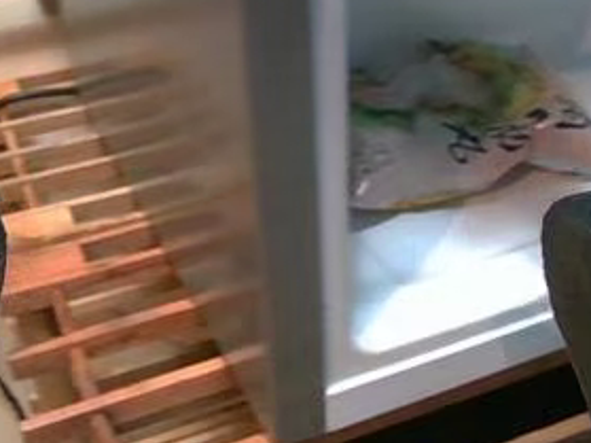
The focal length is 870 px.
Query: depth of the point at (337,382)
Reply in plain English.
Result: The z-distance from the camera to the point at (337,382) is 345 millimeters.
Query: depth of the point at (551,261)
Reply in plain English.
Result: The z-distance from the camera to the point at (551,261) is 106 millimeters.
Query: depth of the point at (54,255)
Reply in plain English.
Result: The z-distance from the camera to the point at (54,255) is 454 millimeters.
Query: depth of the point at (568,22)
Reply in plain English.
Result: The z-distance from the camera to the point at (568,22) is 562 millimeters.
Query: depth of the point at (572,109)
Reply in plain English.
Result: The z-distance from the camera to the point at (572,109) is 434 millimeters.
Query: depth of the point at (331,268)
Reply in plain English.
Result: The z-distance from the camera to the point at (331,268) is 314 millimeters.
